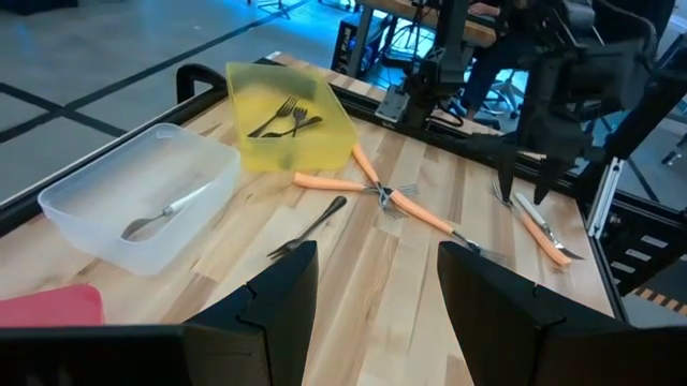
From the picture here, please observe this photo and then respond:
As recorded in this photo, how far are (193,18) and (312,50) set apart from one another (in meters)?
1.091

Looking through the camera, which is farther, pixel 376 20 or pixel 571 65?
pixel 376 20

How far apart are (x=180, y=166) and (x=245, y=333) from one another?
0.490m

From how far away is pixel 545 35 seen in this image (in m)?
0.438

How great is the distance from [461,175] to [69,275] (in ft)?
1.970

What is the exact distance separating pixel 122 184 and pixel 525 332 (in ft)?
1.582

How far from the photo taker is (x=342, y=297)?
40.6cm

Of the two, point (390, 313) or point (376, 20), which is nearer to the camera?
point (390, 313)

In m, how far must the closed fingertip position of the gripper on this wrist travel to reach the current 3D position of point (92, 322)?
0.276

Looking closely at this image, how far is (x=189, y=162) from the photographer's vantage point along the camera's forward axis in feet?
1.606

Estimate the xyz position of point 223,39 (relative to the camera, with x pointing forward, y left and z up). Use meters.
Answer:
(2.885, 1.029, 1.314)

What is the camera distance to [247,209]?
475mm

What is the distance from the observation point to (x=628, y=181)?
264.5cm

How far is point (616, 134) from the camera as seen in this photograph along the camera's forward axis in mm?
612

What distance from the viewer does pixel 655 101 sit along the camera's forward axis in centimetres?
55.8

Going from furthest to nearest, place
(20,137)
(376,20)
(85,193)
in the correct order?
(376,20), (20,137), (85,193)

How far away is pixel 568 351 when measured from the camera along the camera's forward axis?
0.172 feet

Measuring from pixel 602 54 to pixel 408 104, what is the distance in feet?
1.141

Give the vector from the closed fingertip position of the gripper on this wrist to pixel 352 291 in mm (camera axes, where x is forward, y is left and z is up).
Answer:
(307, 3, -95)

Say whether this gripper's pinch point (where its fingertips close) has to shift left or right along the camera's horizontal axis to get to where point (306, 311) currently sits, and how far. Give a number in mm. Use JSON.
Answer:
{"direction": "left", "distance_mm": 20}

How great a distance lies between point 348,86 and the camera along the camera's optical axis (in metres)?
0.832

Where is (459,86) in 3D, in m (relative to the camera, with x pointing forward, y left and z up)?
(0.648, -0.211, 0.206)

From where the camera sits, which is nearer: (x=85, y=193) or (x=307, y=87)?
(x=85, y=193)

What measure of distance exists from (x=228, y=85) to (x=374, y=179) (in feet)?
1.014

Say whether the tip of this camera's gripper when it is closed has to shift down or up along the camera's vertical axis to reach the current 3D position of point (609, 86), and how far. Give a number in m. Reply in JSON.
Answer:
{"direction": "up", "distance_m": 0.147}

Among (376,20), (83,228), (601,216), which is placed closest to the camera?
(83,228)

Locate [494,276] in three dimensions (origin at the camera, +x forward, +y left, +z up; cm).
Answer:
(7.9, -3.4, -1.8)
